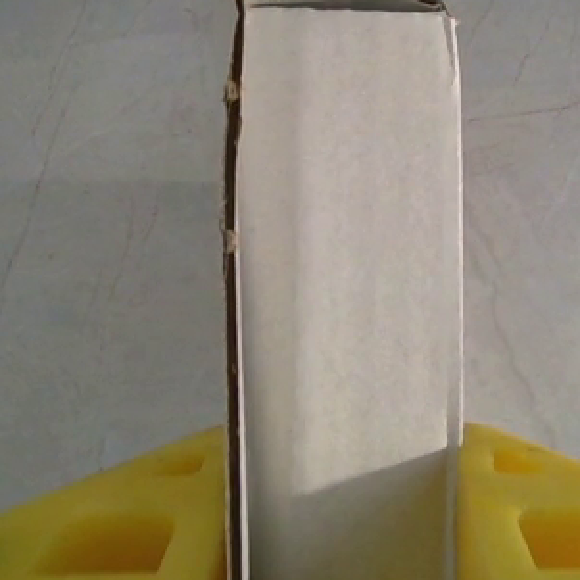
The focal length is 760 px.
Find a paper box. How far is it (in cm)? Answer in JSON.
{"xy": [342, 91], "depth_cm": 7.5}
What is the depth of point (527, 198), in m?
0.214
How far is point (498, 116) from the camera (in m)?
0.219
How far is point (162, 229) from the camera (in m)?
0.217
